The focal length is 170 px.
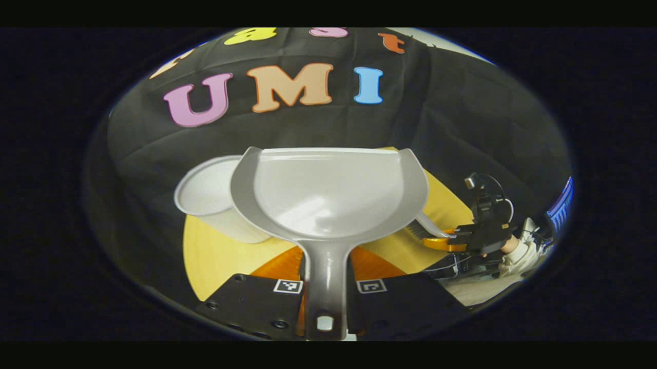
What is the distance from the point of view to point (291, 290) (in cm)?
6.5

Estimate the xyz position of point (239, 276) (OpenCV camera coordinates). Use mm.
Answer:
(-52, 60, 70)

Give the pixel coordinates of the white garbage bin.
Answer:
[210, 200]

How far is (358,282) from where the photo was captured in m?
0.07

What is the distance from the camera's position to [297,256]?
0.357 ft

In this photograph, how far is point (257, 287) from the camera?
0.06 meters

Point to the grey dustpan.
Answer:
[328, 195]

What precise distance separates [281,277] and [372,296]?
5.6 centimetres

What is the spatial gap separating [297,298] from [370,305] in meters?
0.03

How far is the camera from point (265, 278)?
0.238 ft

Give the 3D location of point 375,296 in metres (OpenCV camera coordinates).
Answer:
(0.022, 0.060, 0.057)

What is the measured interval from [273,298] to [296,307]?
1.3 cm

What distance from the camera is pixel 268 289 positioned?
0.207 feet

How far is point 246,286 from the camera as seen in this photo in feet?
0.20

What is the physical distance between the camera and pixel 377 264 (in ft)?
0.32
